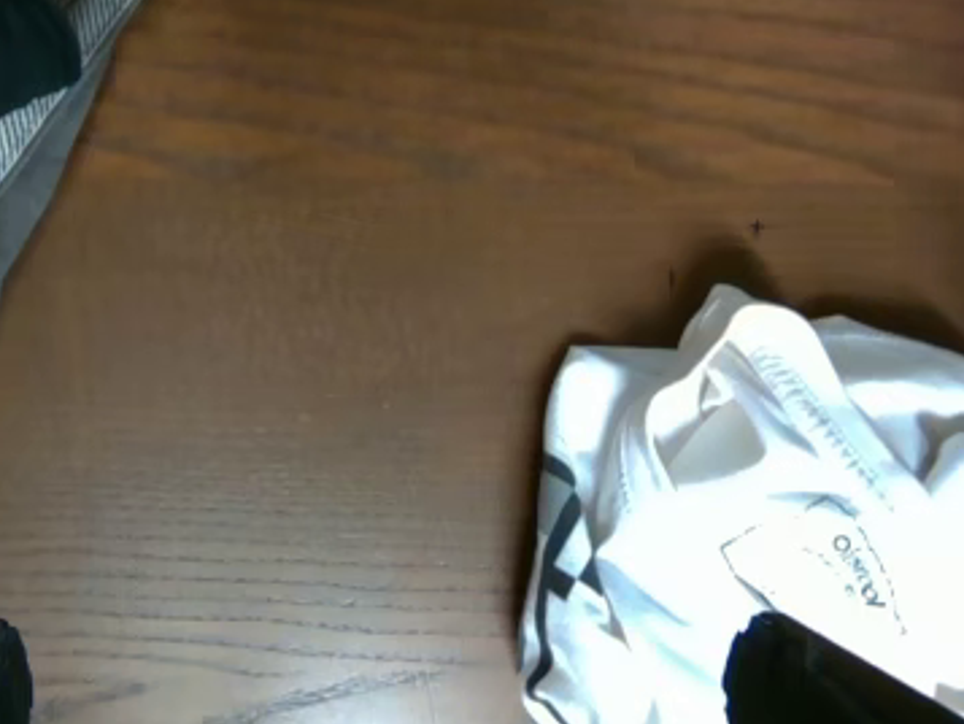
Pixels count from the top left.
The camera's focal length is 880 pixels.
Input: How distant is the white cloth at x=803, y=525 from the gripper fingertips?
A: 0.138 metres
B: 0.236 metres
C: 0.405 metres
Output: B: 0.236 metres
